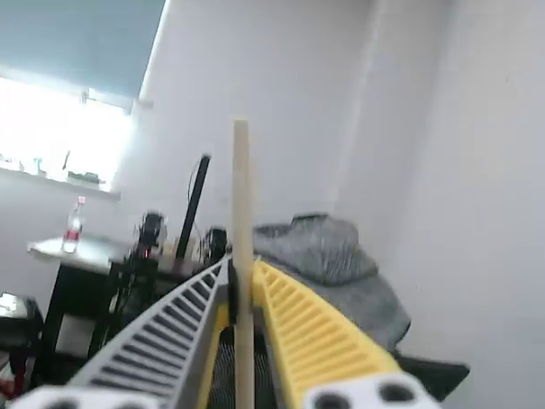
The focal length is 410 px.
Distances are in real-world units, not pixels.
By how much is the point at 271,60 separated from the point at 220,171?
59.9cm

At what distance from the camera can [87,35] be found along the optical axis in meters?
1.901

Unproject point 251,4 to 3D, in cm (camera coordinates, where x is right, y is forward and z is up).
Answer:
(-10.1, 197.5, 97.4)

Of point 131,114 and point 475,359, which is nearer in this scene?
point 475,359

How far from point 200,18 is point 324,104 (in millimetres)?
729

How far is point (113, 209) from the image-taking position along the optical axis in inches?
75.12

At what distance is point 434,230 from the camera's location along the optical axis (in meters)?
1.428

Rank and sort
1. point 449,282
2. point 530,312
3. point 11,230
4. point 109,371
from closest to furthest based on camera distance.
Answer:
point 109,371
point 530,312
point 449,282
point 11,230

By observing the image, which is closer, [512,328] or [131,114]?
[512,328]

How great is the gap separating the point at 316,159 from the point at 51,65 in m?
1.329

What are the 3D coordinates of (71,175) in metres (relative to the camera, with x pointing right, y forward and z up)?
(-0.944, 1.904, 0.138)

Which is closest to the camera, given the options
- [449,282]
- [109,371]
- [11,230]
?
[109,371]

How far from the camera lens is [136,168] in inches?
75.66

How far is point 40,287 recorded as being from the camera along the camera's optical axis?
6.163 ft

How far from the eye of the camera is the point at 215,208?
1.955 metres

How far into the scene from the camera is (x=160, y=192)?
1.929 metres

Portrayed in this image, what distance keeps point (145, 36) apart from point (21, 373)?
1.507 metres

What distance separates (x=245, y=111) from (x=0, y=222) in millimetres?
1249

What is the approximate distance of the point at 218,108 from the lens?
77.32 inches

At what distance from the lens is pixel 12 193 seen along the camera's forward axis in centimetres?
187.0

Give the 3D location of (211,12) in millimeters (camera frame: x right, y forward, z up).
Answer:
(-295, 1954, 927)

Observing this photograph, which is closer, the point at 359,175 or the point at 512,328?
the point at 512,328

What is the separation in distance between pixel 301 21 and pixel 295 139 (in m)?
0.581
